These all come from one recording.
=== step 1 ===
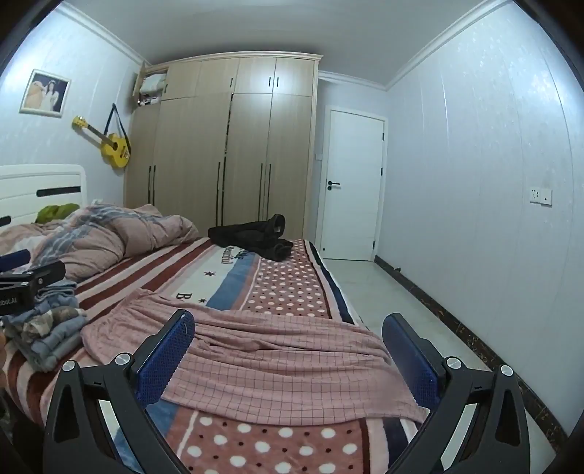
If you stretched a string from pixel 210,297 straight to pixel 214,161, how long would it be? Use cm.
181

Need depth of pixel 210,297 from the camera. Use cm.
66

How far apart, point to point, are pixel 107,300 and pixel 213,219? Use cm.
174

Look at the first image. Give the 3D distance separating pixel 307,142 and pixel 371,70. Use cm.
147

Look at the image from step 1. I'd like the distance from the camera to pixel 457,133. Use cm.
124

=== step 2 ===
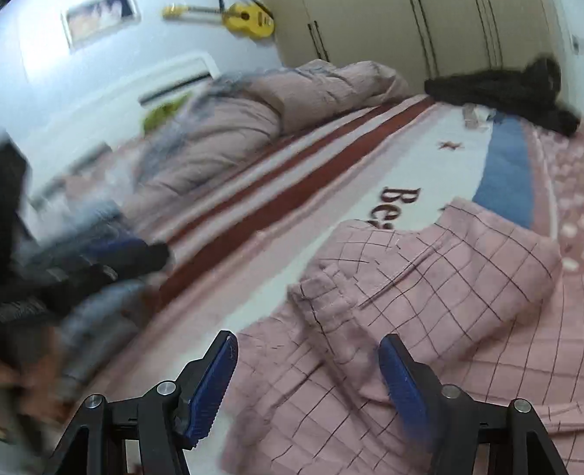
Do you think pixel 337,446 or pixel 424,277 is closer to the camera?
pixel 337,446

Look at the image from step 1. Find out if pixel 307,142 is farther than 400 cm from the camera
no

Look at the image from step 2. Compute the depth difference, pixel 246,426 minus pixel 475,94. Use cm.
-47

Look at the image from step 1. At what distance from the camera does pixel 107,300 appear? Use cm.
54

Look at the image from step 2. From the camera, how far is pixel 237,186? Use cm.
56

